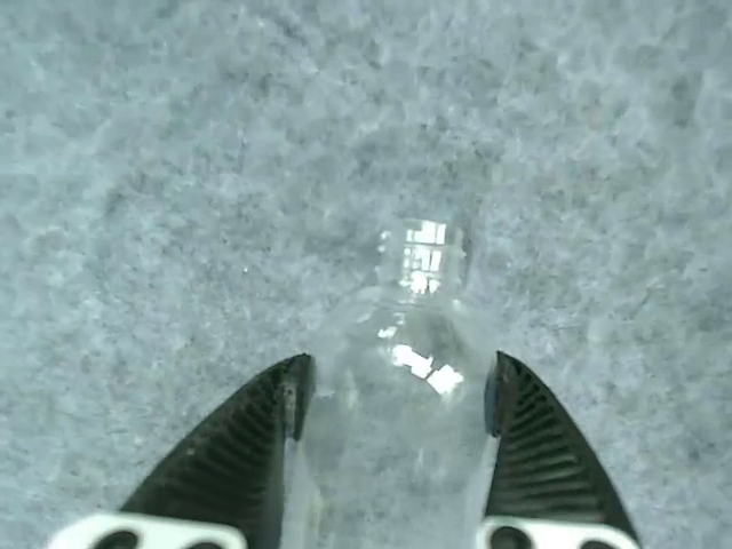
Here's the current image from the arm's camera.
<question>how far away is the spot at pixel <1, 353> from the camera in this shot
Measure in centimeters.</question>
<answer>Its depth is about 13.4 centimeters.</answer>
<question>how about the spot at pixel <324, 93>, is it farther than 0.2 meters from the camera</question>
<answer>no</answer>
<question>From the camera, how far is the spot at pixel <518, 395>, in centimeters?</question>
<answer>Maybe 11.0 centimeters.</answer>
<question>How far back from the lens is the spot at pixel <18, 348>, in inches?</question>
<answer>That's 5.3 inches.</answer>
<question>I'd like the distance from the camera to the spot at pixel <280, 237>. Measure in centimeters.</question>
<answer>Depth: 12.5 centimeters.</answer>
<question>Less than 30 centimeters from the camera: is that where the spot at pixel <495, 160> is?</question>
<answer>yes</answer>
